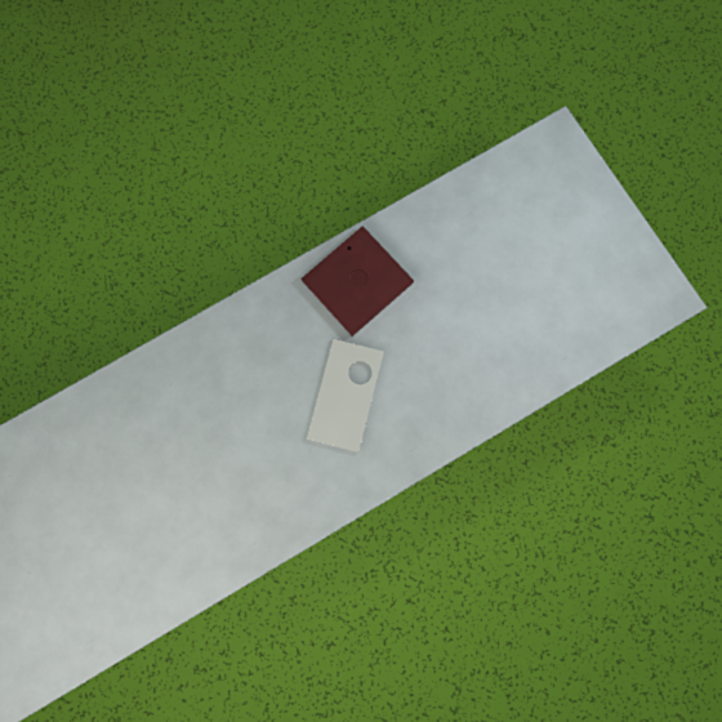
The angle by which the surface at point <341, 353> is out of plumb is 90°.
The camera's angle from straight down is 8°.
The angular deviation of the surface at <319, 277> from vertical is 90°.
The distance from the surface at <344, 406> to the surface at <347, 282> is 26.4 cm.
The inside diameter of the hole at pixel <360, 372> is 5.0 cm.
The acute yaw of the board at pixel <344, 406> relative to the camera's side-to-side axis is 76°.
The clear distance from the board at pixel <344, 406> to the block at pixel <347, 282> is 1.5 cm.
